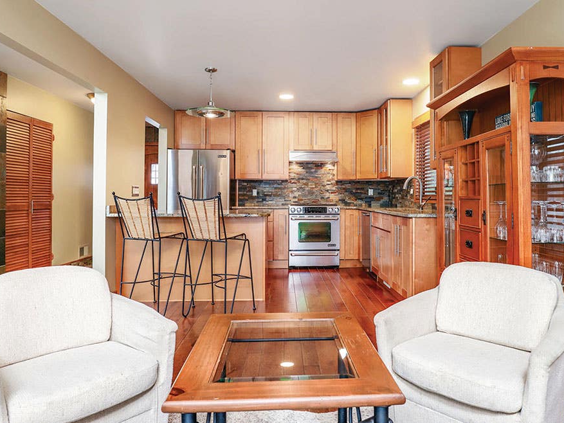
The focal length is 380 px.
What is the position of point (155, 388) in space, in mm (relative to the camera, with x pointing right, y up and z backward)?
(-481, -675, -1472)

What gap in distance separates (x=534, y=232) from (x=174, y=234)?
9.47 ft

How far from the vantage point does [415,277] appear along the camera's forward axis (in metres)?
3.58

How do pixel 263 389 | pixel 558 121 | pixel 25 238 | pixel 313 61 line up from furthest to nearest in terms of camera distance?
pixel 25 238
pixel 313 61
pixel 558 121
pixel 263 389

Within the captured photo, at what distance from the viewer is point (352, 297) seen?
3.99 m

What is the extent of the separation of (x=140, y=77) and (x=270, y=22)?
2093 millimetres

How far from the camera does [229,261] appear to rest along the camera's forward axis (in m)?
3.93

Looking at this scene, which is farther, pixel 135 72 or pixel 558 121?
pixel 135 72

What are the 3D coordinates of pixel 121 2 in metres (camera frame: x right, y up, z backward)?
(-1.12, 1.46, -2.72)

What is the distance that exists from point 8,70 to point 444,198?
15.0 ft

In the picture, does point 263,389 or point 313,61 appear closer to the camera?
point 263,389

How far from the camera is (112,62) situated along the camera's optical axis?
3873 millimetres

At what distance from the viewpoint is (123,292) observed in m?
3.89

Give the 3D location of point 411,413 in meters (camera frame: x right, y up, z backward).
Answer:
(0.52, -0.81, -1.52)

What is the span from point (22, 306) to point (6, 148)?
367cm

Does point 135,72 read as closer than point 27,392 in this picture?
No

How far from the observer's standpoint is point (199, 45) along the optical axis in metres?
3.46

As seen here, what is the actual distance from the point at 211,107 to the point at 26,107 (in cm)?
255

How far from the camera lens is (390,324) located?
5.32 ft

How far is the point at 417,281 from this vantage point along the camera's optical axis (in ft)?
11.7

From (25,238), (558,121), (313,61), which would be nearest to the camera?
(558,121)

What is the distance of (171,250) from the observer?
3929 mm

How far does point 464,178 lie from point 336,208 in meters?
3.03
